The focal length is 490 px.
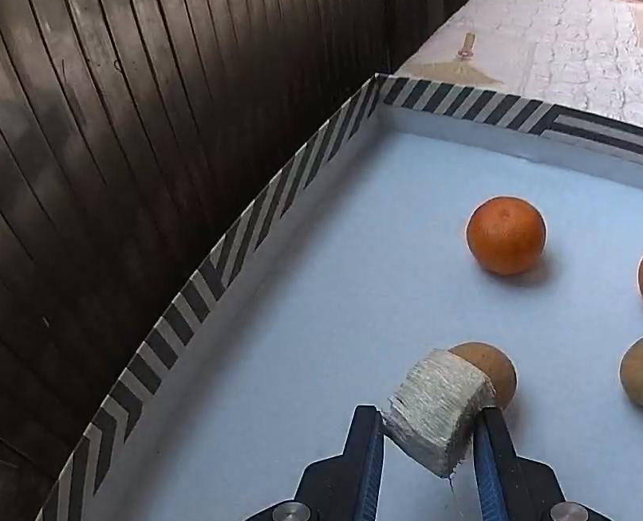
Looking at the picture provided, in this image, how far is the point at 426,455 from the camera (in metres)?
0.104

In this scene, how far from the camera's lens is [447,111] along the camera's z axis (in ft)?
0.808

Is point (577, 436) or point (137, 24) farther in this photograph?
point (137, 24)

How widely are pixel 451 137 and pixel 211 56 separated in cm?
18.9

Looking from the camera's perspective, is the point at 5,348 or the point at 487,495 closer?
the point at 487,495

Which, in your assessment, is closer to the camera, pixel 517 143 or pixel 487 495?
pixel 487 495

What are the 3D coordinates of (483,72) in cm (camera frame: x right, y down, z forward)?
(11.0, -13.7, 32.1)

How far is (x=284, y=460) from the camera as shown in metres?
0.157

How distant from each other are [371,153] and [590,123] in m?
0.115

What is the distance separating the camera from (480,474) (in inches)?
3.82

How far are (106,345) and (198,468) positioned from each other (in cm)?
16.8

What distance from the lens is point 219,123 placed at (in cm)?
36.1

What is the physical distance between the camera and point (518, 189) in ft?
0.740

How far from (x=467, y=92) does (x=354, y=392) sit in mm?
160

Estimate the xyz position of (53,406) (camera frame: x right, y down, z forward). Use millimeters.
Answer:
(-166, 81, 256)

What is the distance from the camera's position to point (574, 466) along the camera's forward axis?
0.133 metres

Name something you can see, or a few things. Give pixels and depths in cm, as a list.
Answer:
- shallow tray (265, 233): 20.4 cm
- dark slatted door (33, 106): 21.6 cm

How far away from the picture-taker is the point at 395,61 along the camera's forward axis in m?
0.633
